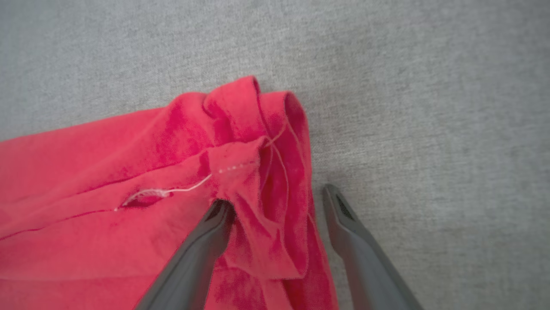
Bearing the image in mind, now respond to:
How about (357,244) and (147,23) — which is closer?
(357,244)

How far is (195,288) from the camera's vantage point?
6.5 cm

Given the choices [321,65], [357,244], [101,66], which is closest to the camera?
[357,244]

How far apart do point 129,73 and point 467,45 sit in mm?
180

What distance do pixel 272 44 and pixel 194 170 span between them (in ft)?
0.25

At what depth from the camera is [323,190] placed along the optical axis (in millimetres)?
97

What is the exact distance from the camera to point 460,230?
0.09m

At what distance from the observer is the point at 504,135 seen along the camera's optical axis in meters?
0.09

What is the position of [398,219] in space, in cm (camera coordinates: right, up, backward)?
(5.3, -2.1, -9.1)

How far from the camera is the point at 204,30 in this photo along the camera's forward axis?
0.397ft

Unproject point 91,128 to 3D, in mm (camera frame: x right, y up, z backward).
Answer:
(-107, 24, -121)

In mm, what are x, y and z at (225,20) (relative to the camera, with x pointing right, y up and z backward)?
(-28, 84, -119)

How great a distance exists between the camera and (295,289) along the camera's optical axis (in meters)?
0.09

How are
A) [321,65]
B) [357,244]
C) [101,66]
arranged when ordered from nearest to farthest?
[357,244] < [321,65] < [101,66]

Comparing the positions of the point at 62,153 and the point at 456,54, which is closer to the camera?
the point at 456,54

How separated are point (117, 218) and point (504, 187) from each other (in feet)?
0.59

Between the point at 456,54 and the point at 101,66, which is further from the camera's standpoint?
the point at 101,66

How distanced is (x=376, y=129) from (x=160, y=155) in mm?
106

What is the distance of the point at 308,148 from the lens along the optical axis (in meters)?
0.10

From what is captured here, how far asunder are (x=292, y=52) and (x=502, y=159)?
103 millimetres

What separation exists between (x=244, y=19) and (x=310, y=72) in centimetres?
5.0

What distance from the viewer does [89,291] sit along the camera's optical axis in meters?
0.12

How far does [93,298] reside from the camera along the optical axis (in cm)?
11.4
